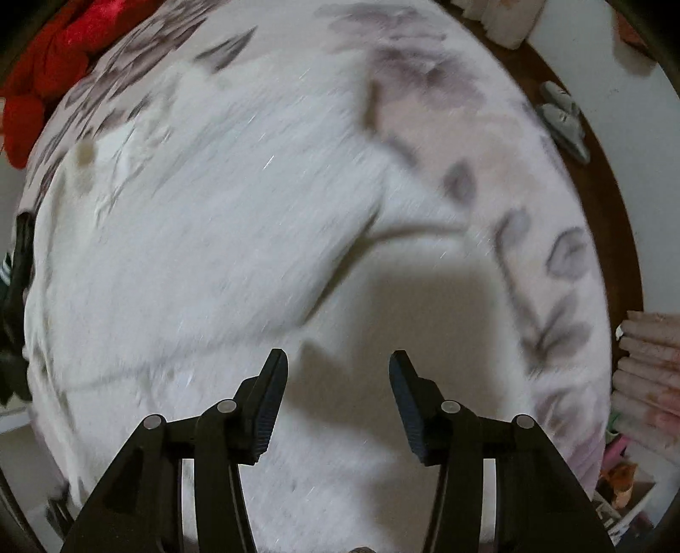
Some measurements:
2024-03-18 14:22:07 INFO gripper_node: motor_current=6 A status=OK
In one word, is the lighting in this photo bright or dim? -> Dim
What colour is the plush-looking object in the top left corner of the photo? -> Bright red
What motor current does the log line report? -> The log line reports a motor current of 6 A.
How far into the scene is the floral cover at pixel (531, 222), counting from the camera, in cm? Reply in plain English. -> The estimated depth of the floral cover at pixel (531, 222) from the camera is 17.7 cm.
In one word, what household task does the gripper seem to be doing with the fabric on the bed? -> Folding
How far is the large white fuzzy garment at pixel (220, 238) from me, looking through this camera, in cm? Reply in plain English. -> The large white fuzzy garment at pixel (220, 238) is at a depth of 20.2 cm.
